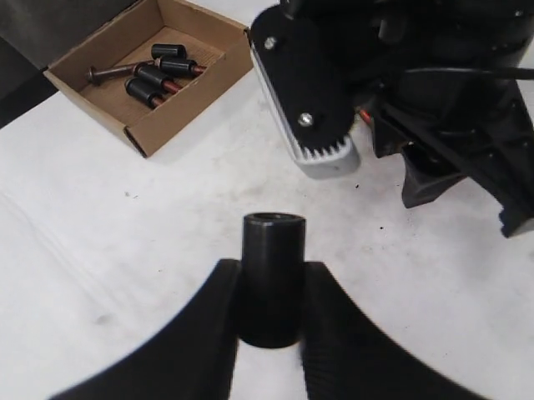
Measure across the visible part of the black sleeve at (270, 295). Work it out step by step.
Physical span ≈ 3.6 cm
Endpoints: (266, 348), (277, 212)
Apparent span = √((277 - 266)² + (348 - 212)²) = 136 px
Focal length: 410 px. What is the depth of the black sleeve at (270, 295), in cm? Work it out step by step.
Distance = focal length · physical span / apparent span = 410 · 3.6 / 136 = 10.9 cm
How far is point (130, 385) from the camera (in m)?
0.060
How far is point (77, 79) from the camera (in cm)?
44.2
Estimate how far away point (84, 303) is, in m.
0.295
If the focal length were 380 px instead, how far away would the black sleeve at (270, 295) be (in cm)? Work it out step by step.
Distance = focal length · physical span / apparent span = 380 · 3.6 / 136 = 10.1 cm
